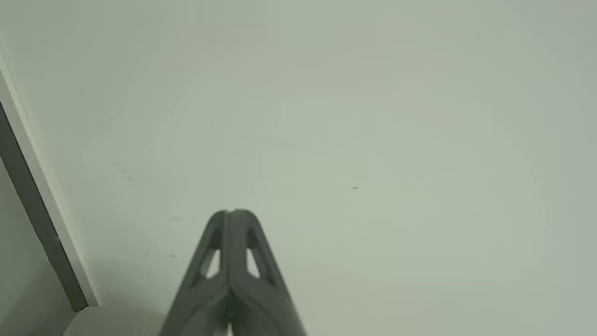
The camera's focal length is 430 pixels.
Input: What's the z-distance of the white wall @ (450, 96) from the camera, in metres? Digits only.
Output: 0.667
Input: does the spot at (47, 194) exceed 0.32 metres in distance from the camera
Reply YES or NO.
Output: YES
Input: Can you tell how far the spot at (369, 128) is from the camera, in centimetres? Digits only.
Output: 68.2
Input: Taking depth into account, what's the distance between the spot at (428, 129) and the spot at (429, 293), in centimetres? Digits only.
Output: 34.1
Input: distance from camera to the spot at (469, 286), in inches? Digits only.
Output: 32.2
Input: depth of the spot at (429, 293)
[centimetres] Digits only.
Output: 83.8
